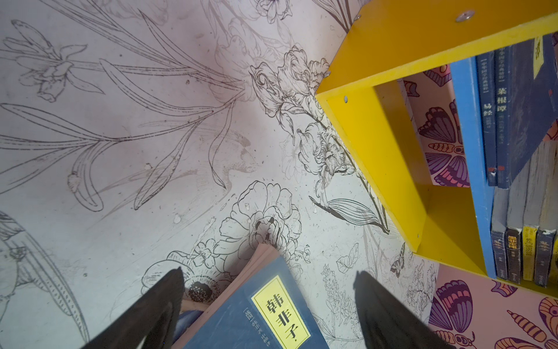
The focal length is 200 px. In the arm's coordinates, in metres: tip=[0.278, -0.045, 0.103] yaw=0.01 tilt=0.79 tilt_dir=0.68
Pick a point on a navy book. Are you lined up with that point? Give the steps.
Navy book: pixel (264, 316)
Going straight down, the gripper lands at: (196, 233)
Offset right in the image ≈ 0.053 m
Offset up in the image ≈ -0.078 m
Image right, in the arm's axes = (cos(yaw), sin(yaw)) = (cos(0.01), sin(0.01)) = (1.000, 0.010)
Image up, in the arm's axes = (-sin(yaw), cos(yaw)) = (-0.010, 1.000)
Move = offset right × image right + offset up × image up = 0.053 × (1.000, 0.010) + (-0.078) × (-0.010, 1.000) = (0.054, -0.077) m
Target = tip + move = (0.278, -0.045) + (0.054, -0.077) = (0.332, -0.122) m
Distance to move = √(0.054² + (-0.077)²) = 0.094 m
Lined up (within 0.02 m)? 0.094 ≥ 0.02, so no
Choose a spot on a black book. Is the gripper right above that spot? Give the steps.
Black book: pixel (485, 60)
Going straight down, the gripper lands at: (196, 233)
Offset right in the image ≈ 0.184 m
Offset up in the image ≈ 0.134 m
Image right, in the arm's axes = (cos(yaw), sin(yaw)) = (cos(0.01), sin(0.01)) = (1.000, 0.010)
Image up, in the arm's axes = (-sin(yaw), cos(yaw)) = (-0.010, 1.000)
Move = offset right × image right + offset up × image up = 0.184 × (1.000, 0.010) + 0.134 × (-0.010, 1.000) = (0.183, 0.136) m
Target = tip + move = (0.278, -0.045) + (0.183, 0.136) = (0.461, 0.091) m
Distance to move = √(0.183² + 0.136²) = 0.228 m
Lined up (within 0.02 m)? 0.228 ≥ 0.02, so no
